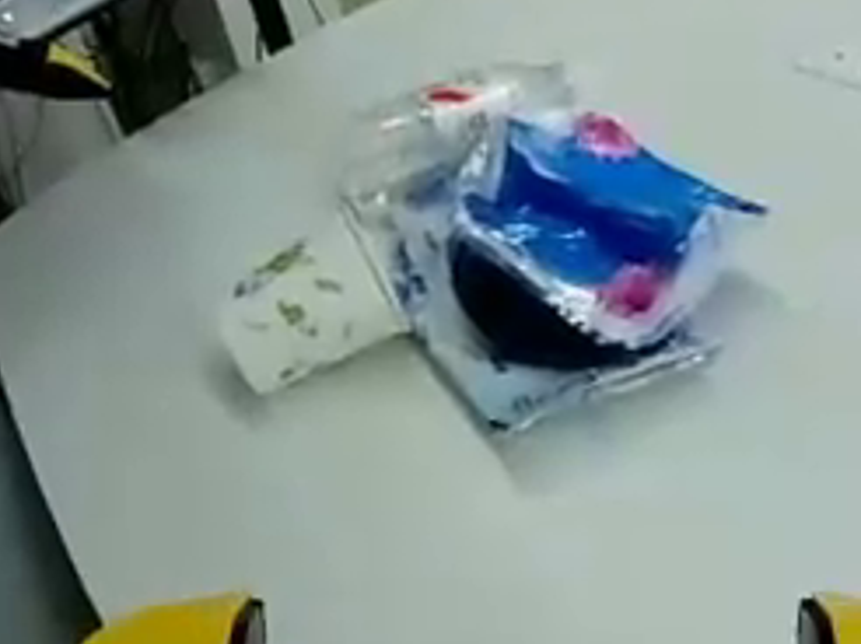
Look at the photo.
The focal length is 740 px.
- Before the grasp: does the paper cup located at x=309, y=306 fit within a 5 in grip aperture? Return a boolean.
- true
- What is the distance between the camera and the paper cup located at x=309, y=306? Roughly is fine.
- 13 in
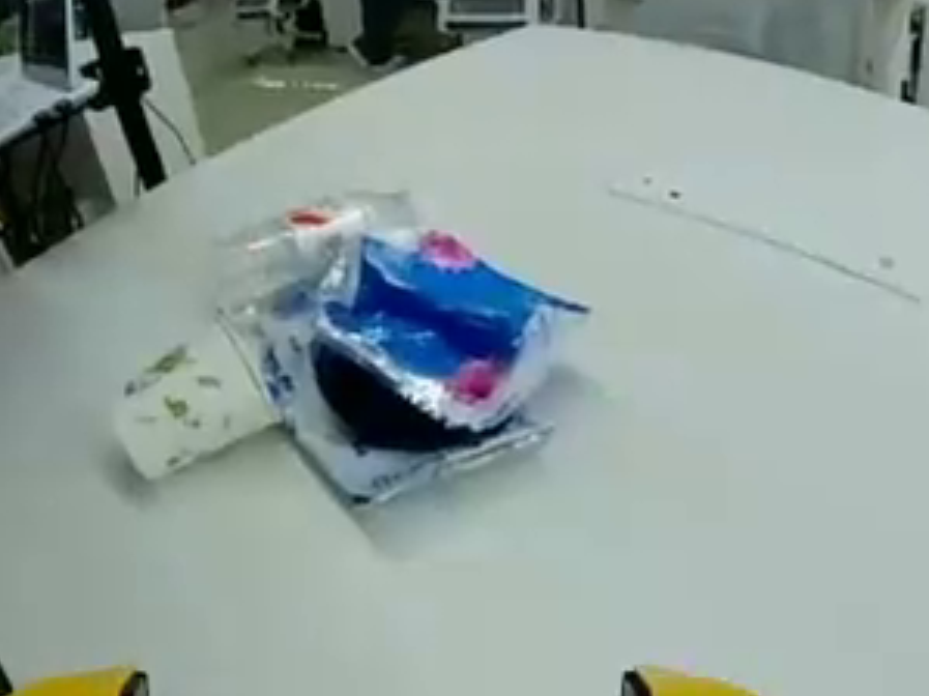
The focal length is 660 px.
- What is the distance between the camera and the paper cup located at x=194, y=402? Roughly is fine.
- 13 in
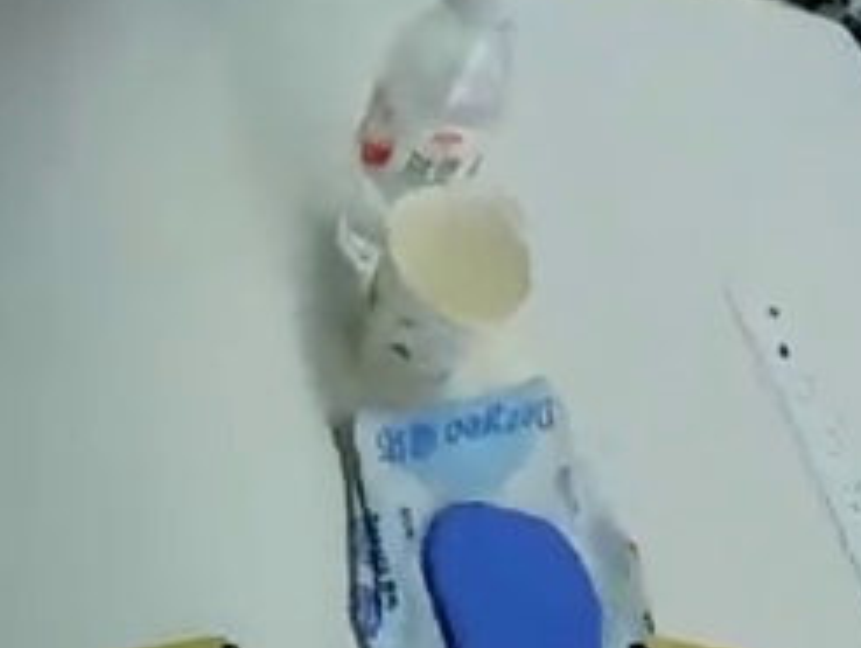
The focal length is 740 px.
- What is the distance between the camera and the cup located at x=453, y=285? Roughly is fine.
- 12 in
